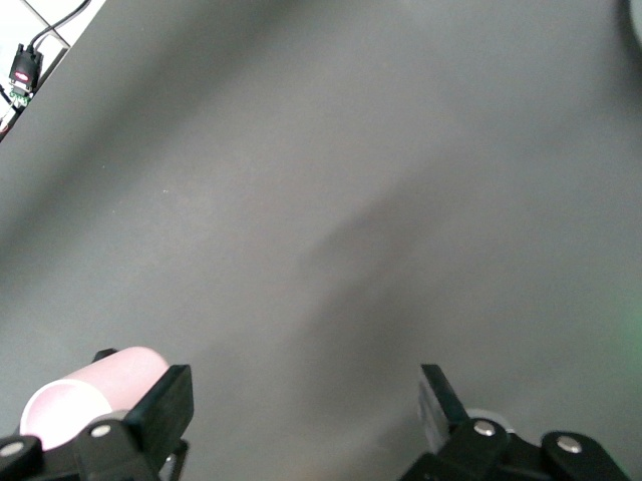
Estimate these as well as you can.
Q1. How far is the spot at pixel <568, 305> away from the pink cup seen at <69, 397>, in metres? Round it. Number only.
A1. 0.66

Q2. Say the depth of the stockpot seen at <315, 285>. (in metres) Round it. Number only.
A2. no stockpot in view

